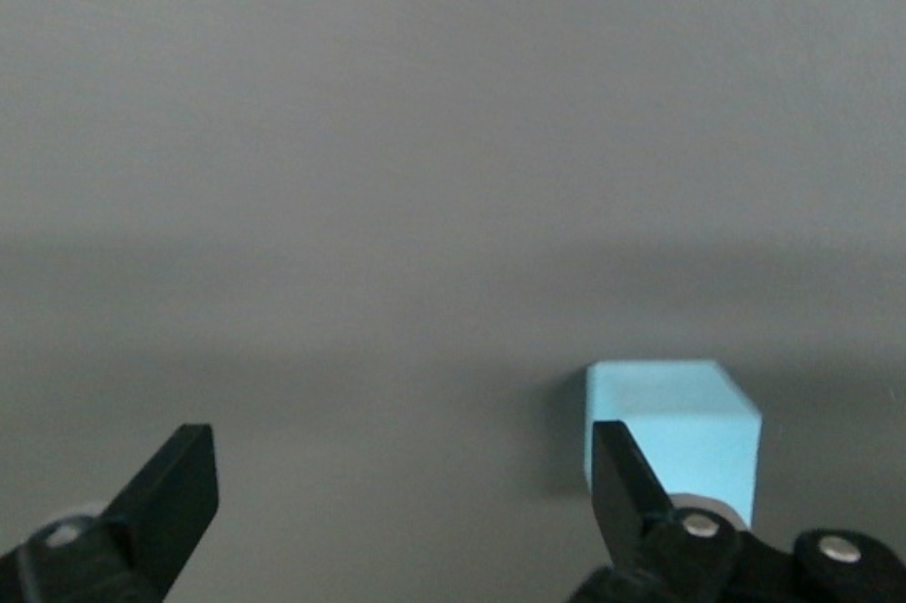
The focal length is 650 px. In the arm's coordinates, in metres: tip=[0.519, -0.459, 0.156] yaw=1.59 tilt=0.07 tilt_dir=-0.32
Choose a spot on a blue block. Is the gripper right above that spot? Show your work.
Blue block: pixel (691, 420)
Going straight down, the gripper lands at: (434, 292)
Offset right in the image ≈ 0.108 m
Offset up in the image ≈ -0.038 m
Image right, in the arm's axes = (cos(yaw), sin(yaw)) = (cos(1.59), sin(1.59)) = (-0.019, 1.000)
Image up, in the arm's axes = (-sin(yaw), cos(yaw)) = (-1.000, -0.019)
Move = offset right * image right + offset up * image up = 0.108 * (-0.019, 1.000) + (-0.038) * (-1.000, -0.019) = (0.036, 0.109) m
New position = tip + move = (0.519, -0.459) + (0.036, 0.109) = (0.555, -0.350) m
Distance to move = sqrt(0.036^2 + 0.109^2) = 0.115 m
Lined up (within 0.02 m)? 0.115 >= 0.02, so no
